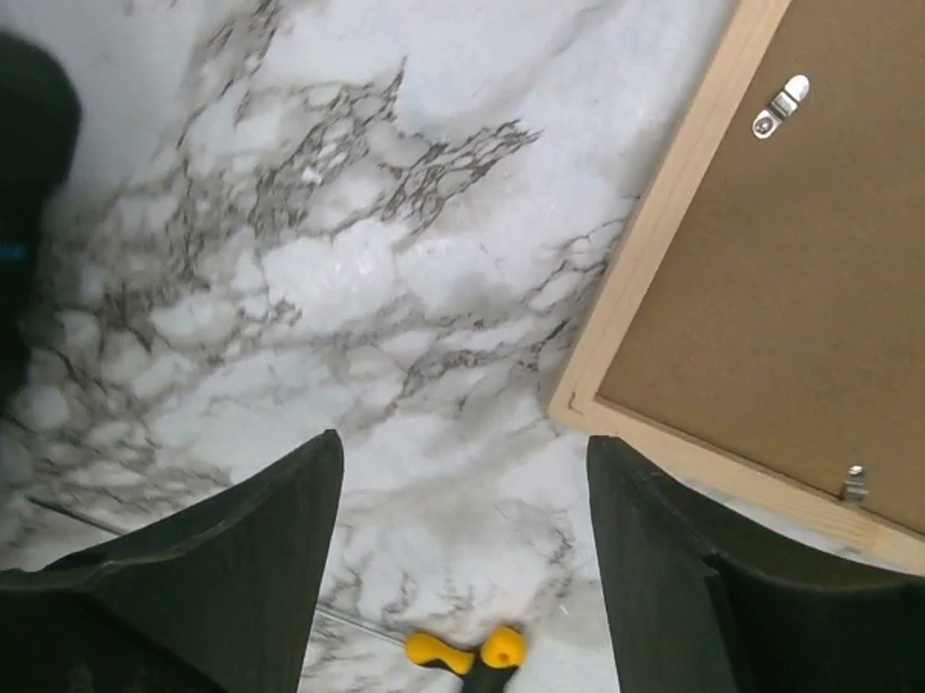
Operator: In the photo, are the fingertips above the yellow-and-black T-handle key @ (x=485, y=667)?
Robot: Yes.
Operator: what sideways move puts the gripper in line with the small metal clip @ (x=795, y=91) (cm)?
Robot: Approximately 11.1cm to the right.
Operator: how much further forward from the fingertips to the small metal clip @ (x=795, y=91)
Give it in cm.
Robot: 12.7cm.
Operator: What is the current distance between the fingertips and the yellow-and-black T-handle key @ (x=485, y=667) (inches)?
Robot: 7.1in away.
